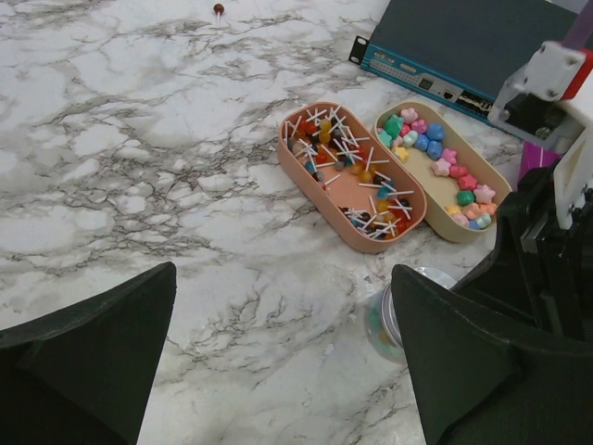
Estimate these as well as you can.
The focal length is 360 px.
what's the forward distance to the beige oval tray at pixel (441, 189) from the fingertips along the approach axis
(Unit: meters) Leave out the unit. 0.252
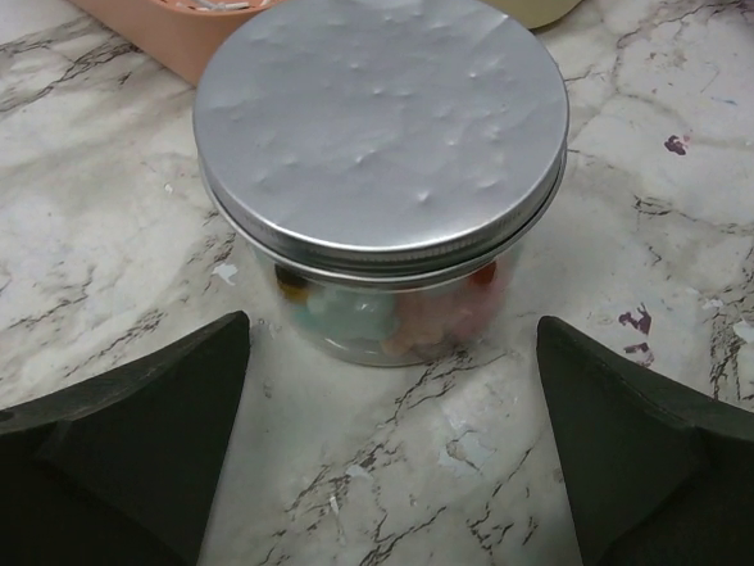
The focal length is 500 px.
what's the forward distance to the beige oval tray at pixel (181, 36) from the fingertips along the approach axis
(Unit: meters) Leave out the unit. 0.096
